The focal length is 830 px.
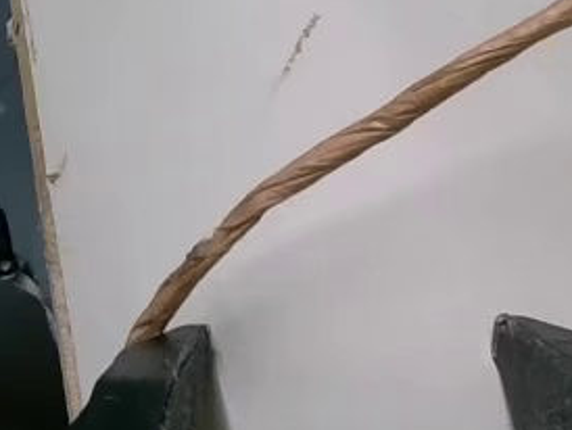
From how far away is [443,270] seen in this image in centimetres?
11.3

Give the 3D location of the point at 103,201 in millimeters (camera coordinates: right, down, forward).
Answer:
(-27, -2, 121)

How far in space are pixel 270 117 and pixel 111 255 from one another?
3.4 centimetres

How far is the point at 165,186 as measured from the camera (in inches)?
4.81

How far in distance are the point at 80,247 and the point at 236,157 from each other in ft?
0.088

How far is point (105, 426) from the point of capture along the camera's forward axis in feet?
0.241

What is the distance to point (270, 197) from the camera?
0.107 m

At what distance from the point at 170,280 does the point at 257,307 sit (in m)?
0.013

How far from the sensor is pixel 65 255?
0.115 metres

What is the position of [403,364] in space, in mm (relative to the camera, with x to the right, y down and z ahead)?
(15, 20, 106)

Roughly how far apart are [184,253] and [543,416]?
5.2 cm

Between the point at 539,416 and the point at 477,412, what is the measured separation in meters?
0.012

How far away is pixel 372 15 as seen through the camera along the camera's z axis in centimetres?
14.4

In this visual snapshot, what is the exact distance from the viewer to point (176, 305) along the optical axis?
105mm

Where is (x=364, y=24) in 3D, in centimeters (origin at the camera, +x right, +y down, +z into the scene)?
(1.3, -3.2, 14.2)

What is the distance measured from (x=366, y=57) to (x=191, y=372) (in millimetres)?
66

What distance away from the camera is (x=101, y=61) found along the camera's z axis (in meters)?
0.140

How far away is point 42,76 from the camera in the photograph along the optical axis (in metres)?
0.138
